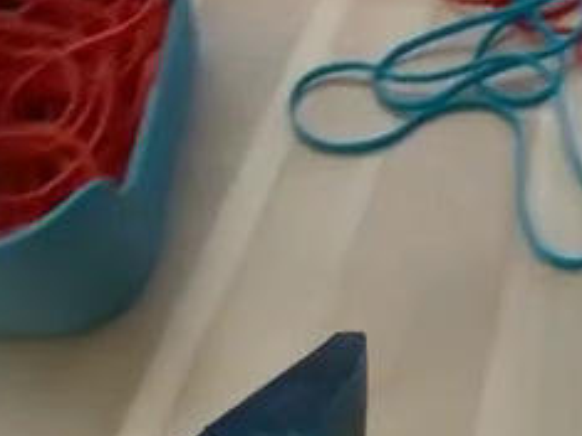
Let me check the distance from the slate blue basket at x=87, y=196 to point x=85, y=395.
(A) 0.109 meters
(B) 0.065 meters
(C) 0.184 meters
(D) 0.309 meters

(B)

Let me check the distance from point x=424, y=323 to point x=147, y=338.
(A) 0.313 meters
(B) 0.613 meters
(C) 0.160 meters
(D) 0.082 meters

(D)

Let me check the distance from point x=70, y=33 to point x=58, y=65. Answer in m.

0.017 meters

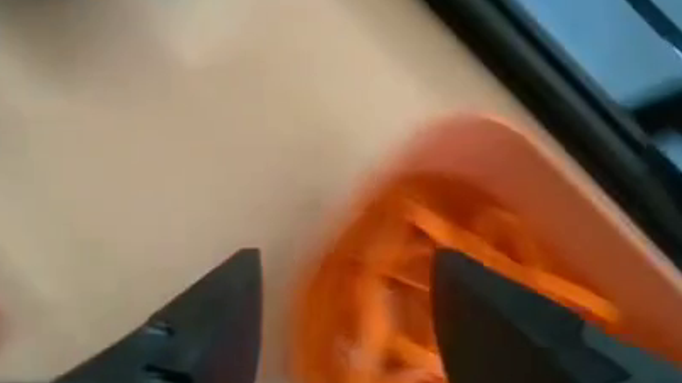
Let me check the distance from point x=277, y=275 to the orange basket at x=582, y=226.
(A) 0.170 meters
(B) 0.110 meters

(B)

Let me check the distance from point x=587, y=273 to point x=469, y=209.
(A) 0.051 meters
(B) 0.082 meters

(A)

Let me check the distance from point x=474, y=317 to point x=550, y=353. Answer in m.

0.020 meters

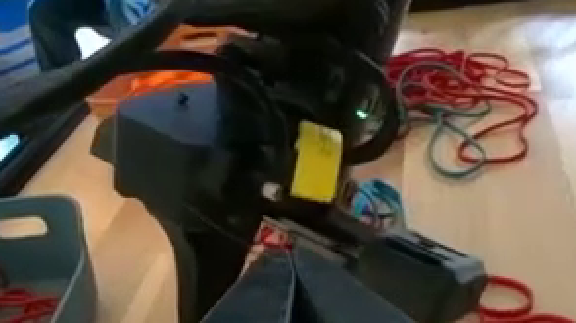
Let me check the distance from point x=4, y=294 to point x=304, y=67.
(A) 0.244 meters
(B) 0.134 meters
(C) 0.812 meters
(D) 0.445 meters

(A)

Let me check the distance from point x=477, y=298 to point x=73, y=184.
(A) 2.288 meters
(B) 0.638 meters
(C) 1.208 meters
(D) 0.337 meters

(D)

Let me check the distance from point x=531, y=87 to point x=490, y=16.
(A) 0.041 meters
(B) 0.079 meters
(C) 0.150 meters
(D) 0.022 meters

(C)

